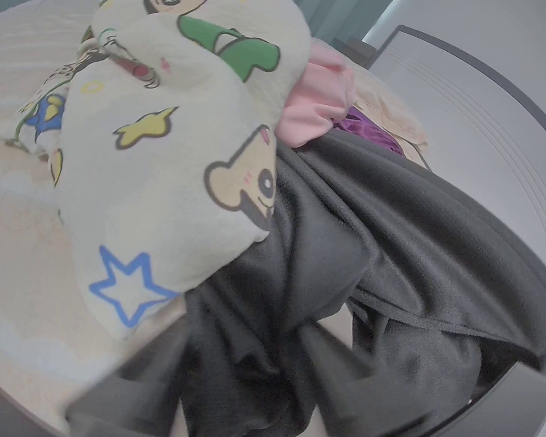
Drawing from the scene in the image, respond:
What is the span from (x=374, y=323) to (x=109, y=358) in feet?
0.466

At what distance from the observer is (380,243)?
10.5 centimetres

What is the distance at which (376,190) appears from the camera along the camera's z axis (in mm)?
110

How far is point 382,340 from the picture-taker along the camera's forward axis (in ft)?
0.330

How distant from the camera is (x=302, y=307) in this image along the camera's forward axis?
0.079 meters

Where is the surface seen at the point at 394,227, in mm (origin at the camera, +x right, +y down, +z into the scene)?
(68, 5, 101)

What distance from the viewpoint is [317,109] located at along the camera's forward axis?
0.386 ft

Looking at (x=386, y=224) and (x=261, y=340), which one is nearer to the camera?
(x=261, y=340)

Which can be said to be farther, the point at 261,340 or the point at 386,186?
the point at 386,186

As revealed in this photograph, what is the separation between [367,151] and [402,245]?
0.058m

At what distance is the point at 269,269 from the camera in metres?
0.079

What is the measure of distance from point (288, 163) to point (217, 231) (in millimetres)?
65

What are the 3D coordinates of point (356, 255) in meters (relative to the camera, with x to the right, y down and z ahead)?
(0.040, 0.017, 0.090)

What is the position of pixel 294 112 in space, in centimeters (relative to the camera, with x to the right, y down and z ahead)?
(1.4, -6.4, 11.0)

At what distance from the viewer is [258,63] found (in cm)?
7.8

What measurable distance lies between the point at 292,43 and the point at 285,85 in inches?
0.96

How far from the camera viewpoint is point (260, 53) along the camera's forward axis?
7.5 cm

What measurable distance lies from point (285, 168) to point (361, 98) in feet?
1.739

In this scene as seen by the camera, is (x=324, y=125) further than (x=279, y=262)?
Yes

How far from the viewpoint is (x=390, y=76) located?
0.731m
